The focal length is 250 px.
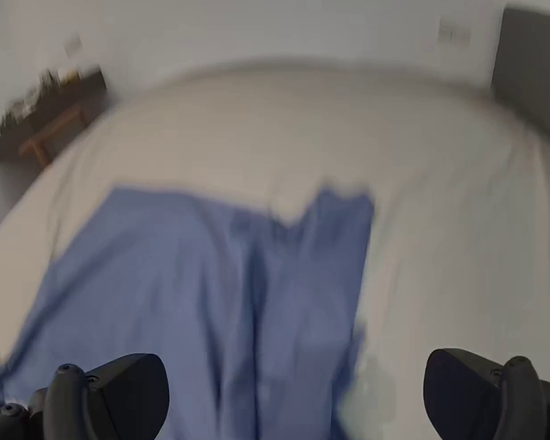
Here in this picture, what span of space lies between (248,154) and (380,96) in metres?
0.533

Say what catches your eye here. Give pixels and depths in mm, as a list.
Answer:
- shirt [216,336]: 283 mm

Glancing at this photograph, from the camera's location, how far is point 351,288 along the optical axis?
1.003 ft

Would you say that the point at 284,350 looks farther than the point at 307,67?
No

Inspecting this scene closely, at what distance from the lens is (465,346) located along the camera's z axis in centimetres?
22.4

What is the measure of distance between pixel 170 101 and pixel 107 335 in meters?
0.984

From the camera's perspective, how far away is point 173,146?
0.645 meters

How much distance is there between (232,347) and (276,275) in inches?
4.43

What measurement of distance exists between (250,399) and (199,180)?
415mm

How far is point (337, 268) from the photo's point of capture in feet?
1.082

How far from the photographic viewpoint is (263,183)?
1.559 feet

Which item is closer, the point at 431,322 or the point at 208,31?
the point at 431,322

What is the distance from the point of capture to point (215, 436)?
0.655ft

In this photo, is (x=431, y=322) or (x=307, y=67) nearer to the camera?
(x=431, y=322)

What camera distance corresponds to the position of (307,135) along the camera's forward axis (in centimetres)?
58.8

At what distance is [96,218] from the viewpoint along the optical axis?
0.480 m

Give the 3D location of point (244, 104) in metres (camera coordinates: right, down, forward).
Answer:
(-0.104, -0.379, 0.784)

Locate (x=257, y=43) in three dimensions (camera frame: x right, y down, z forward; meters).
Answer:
(-0.100, -0.891, 1.092)
